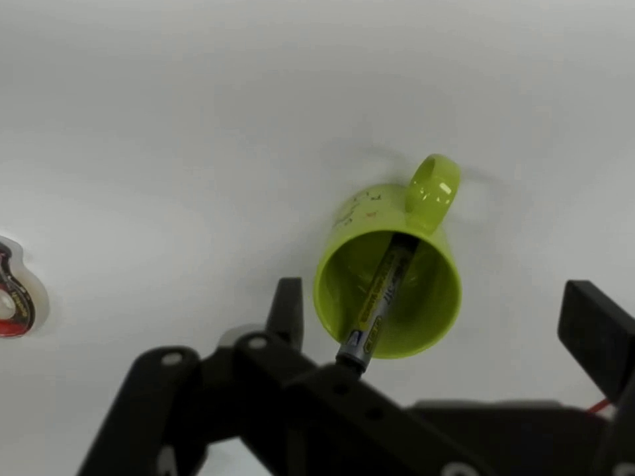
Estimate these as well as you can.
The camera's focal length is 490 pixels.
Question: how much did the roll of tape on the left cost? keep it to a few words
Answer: can't tell from the photo

Question: please estimate depth for the marker at (376,301)
Answer: 0.293 m

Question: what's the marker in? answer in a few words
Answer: in the green mug

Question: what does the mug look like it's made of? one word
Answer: ceramic

Question: distance camera the spot at pixel (254,98)
Answer: 0.345 m

